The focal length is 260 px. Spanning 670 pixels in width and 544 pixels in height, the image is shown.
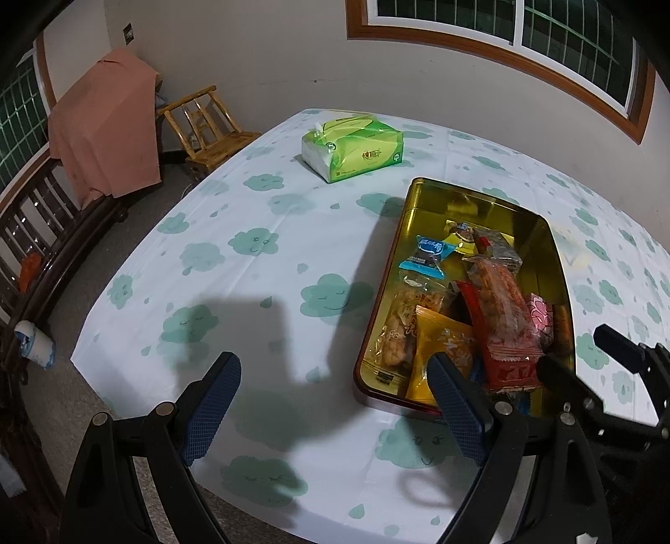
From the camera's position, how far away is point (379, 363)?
186mm

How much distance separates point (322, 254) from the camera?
266 millimetres

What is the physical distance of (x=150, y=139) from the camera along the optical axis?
1254 mm

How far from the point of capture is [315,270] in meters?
0.25

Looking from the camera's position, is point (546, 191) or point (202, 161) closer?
point (546, 191)

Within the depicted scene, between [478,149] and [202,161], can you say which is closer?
[478,149]

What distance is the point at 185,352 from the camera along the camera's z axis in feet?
0.68

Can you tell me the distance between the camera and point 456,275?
0.24 meters

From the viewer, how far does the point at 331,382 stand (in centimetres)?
19.0

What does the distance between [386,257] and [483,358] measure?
141 millimetres

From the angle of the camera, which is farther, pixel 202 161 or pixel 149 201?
pixel 149 201

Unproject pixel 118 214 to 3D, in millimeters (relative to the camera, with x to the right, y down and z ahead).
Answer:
(-1584, -519, 1349)

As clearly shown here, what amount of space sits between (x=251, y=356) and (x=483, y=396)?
181 mm

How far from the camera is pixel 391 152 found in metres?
0.34

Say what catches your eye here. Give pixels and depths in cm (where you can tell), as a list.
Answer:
- wooden chair (205, 121): 122.2 cm
- dark wooden bench (42, 234)
- green tissue pack (354, 147): 31.9 cm
- tin (557, 260)

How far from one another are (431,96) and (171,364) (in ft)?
4.20

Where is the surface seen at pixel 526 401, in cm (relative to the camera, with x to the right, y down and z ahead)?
(14.1, 8.5, 13.6)

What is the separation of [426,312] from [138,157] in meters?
2.00
